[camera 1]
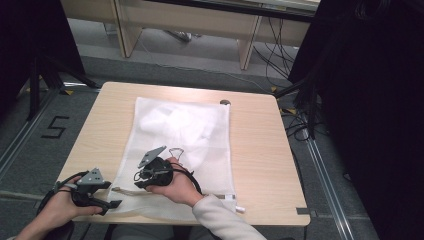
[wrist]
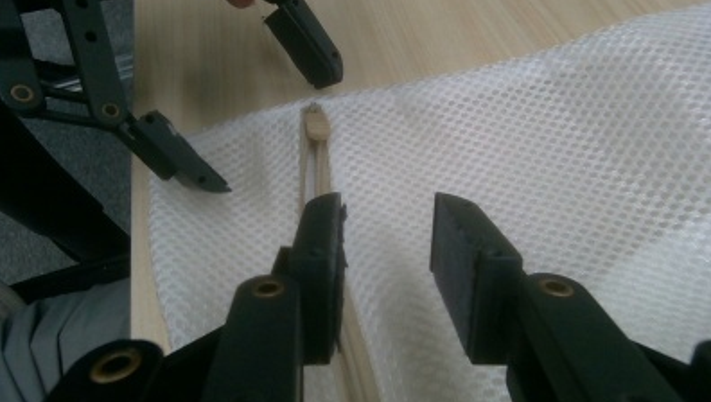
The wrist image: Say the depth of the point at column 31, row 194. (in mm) 284 mm.
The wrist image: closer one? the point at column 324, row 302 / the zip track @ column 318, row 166 The point at column 324, row 302, it seems.
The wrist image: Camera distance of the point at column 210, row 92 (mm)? Approximately 197 mm.
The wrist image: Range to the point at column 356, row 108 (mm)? Approximately 184 mm.
